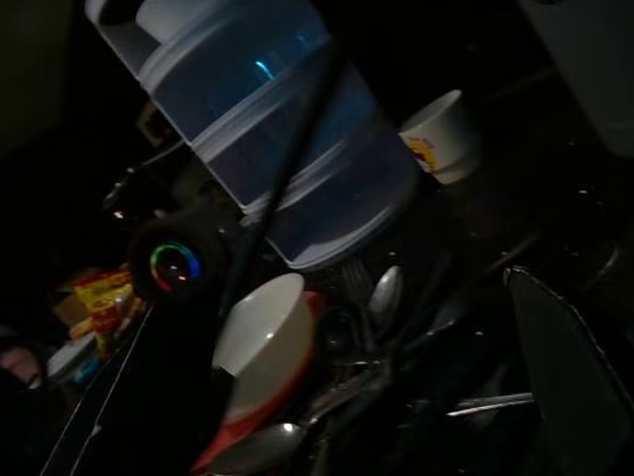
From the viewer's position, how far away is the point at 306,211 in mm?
604

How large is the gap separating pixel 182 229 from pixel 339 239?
217mm

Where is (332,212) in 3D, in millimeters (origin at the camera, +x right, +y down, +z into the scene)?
(19, -33, 595)

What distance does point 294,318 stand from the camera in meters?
0.379

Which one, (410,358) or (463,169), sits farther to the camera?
(463,169)

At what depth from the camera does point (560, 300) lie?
8.7 cm

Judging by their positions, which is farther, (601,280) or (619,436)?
(601,280)

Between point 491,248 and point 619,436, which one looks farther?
point 491,248

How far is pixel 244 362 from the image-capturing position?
35.2cm

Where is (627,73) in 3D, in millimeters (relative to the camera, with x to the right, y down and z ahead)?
(209, -111, 312)

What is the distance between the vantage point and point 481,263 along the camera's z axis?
35.7cm

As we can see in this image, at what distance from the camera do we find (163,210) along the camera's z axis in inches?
33.16

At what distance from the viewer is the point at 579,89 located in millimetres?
354

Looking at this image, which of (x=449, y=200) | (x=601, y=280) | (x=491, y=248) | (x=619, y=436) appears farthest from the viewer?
(x=449, y=200)

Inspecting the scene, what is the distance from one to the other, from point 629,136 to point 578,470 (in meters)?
0.341

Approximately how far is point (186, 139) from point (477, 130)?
35.7 centimetres

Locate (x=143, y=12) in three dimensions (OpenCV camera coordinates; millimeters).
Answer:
(-209, -271, 570)

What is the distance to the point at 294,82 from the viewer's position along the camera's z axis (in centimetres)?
56.5

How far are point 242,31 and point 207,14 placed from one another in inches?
1.69

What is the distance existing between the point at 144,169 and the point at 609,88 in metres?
0.718

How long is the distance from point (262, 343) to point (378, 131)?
0.333m

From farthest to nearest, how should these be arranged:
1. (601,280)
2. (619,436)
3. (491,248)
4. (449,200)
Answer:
(449,200)
(491,248)
(601,280)
(619,436)

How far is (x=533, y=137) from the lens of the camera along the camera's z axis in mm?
502
